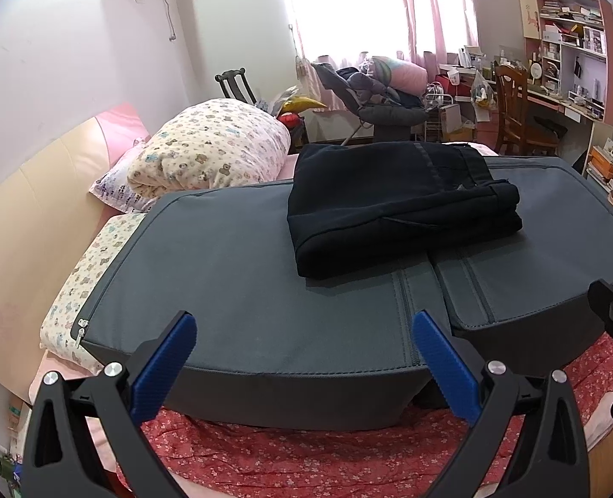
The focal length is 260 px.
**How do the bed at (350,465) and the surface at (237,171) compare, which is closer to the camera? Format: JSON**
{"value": "bed at (350,465)"}

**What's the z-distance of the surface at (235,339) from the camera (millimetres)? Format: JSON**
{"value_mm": 239}

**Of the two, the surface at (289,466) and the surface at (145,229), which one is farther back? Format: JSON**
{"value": "surface at (145,229)"}

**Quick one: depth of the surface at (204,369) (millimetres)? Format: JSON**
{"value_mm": 217}

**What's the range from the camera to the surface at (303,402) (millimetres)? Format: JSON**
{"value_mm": 241}

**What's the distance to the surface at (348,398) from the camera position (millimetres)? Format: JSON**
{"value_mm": 227}

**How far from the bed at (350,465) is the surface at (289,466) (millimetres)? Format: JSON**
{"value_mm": 103}

